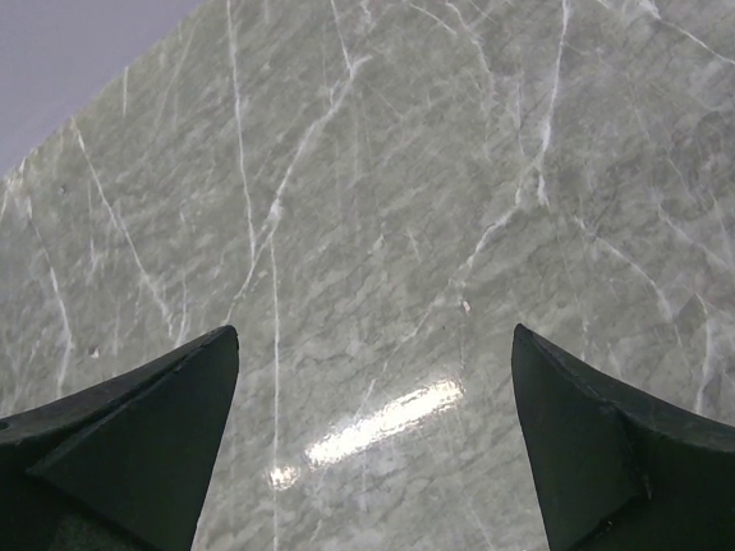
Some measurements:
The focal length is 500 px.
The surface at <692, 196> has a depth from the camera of 28.9 centimetres.
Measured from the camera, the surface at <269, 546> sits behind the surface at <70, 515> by 29.0 centimetres.
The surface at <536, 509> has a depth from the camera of 29.2 centimetres.
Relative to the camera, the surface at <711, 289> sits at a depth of 27.5 centimetres.
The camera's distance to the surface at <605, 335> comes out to 29.5 centimetres.
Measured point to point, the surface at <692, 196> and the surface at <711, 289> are 5.7 centimetres apart.
